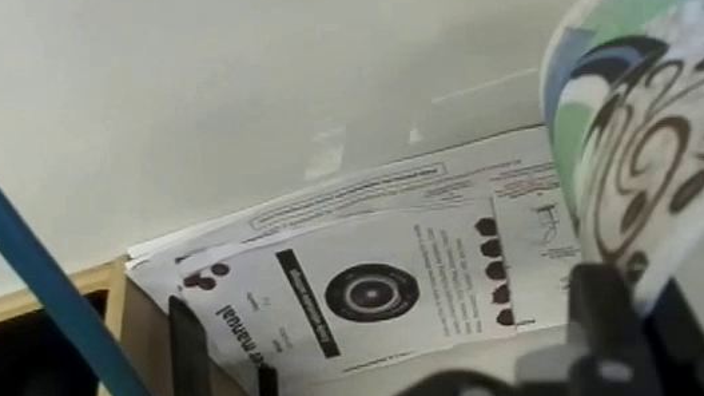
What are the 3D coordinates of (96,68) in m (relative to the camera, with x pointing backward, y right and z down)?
(-0.373, -0.093, -0.047)

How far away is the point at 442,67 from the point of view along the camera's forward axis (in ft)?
1.25

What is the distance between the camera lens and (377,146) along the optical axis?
410mm

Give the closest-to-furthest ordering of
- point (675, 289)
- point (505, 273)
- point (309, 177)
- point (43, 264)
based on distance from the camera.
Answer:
point (675, 289) < point (43, 264) < point (309, 177) < point (505, 273)

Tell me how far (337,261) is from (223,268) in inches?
2.01

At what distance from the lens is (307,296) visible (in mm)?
468

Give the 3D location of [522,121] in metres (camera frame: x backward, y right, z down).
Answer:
(-0.405, 0.072, -0.032)

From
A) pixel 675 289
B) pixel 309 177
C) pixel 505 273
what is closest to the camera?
pixel 675 289

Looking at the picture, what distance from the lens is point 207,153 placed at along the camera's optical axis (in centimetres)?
40.7

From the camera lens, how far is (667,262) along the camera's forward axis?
0.14 m

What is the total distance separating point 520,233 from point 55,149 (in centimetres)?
20.4

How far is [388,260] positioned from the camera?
0.45m

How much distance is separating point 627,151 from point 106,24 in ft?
0.78

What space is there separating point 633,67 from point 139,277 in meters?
0.30

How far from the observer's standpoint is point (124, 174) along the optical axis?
412mm

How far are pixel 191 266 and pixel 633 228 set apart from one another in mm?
307

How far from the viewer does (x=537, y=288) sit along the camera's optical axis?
1.567 feet

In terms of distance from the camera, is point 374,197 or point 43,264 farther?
point 374,197

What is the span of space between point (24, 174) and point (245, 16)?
11.9 cm

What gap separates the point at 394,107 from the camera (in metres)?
0.40

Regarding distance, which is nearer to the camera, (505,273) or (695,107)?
(695,107)

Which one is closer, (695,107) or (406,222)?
(695,107)

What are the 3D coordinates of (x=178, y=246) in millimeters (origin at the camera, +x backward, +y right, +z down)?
(-437, -75, 22)
